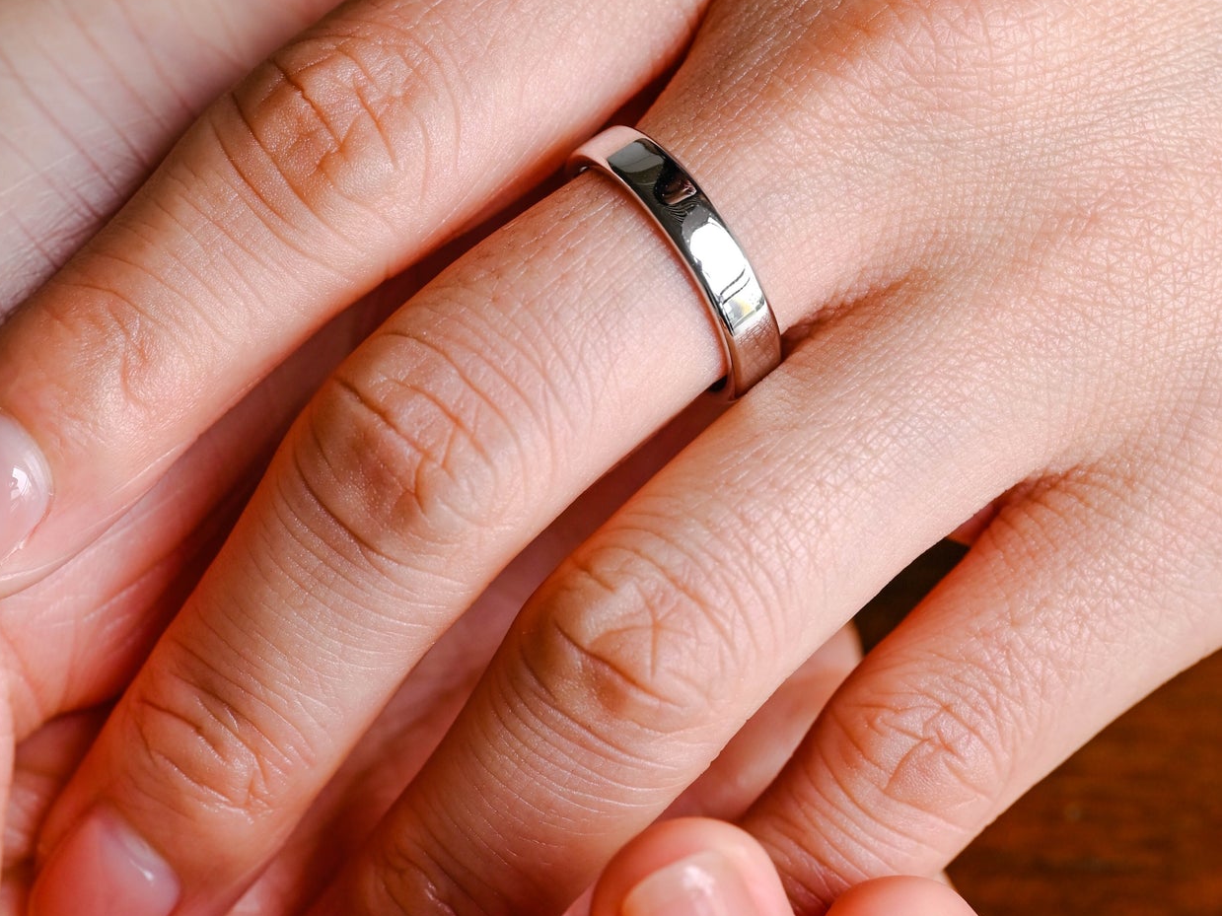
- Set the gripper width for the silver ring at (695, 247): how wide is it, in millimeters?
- 4 mm or so.
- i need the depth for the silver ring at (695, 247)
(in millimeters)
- About 146 mm.
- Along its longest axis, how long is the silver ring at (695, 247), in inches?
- I'd put the silver ring at (695, 247) at 0.7 in.
